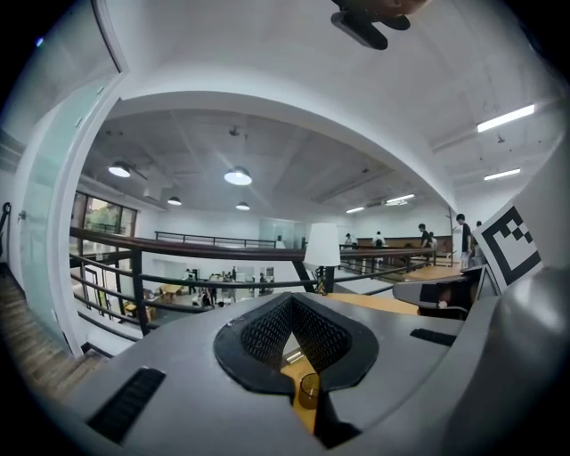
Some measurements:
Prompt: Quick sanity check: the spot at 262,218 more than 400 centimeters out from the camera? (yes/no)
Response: Yes.

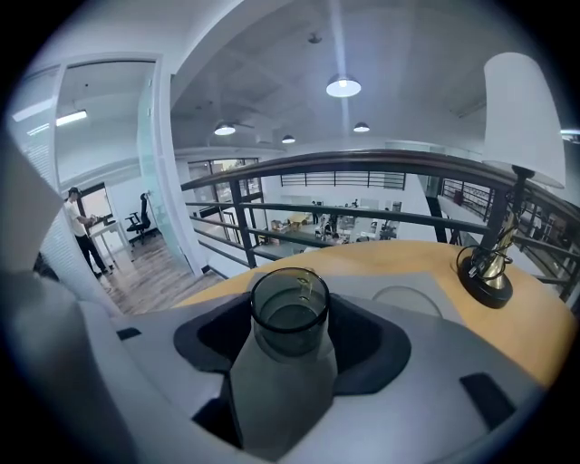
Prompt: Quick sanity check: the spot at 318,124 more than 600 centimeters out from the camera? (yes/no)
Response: No.

